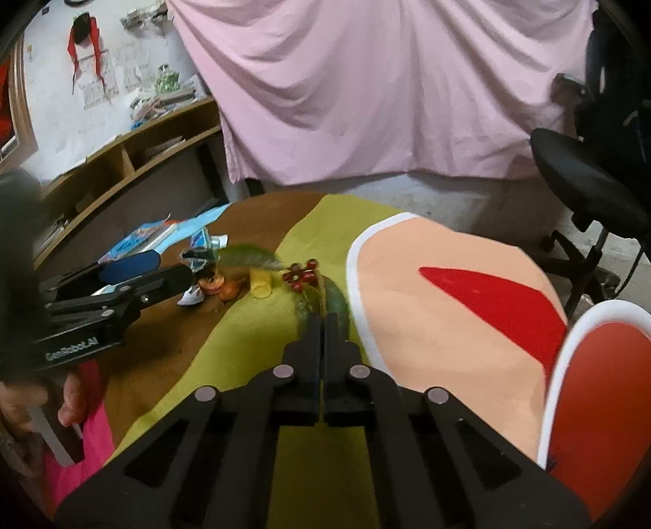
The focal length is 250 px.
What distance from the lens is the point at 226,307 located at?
17.5cm

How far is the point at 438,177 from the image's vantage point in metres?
0.84

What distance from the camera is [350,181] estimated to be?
1.00 metres

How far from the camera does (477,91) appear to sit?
54.4 cm

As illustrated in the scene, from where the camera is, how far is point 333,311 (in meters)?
0.13

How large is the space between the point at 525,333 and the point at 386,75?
0.84 m

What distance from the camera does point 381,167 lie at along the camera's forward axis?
89.3 centimetres

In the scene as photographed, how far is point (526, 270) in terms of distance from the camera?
0.15m

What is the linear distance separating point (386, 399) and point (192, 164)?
1.45m

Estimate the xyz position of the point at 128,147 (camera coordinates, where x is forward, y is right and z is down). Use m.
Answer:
(0.604, -0.661, -0.386)

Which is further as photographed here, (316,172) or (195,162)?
(195,162)

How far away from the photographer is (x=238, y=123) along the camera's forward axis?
0.87 meters

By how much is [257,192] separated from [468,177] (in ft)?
3.18

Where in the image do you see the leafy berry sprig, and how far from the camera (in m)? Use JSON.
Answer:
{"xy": [303, 279], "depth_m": 0.154}

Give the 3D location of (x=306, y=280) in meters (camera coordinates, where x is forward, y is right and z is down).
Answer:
(0.152, -0.009, 0.013)

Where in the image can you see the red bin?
[602,411]

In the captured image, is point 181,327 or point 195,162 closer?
point 181,327

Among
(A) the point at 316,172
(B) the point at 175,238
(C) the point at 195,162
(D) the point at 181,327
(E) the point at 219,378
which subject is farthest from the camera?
(C) the point at 195,162
